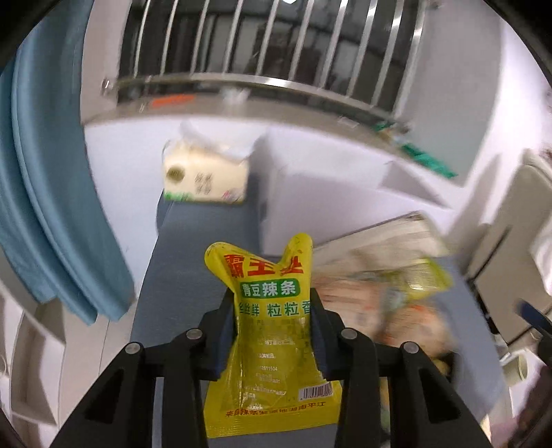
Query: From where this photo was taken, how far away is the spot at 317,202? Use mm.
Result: 221 millimetres
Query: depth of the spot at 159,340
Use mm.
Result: 162 millimetres
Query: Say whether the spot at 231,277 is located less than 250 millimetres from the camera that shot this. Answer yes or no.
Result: yes
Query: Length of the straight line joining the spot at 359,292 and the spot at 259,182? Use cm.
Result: 25.8 centimetres
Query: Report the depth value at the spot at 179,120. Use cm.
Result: 33.7 centimetres
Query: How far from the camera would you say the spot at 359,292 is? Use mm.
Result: 195 millimetres
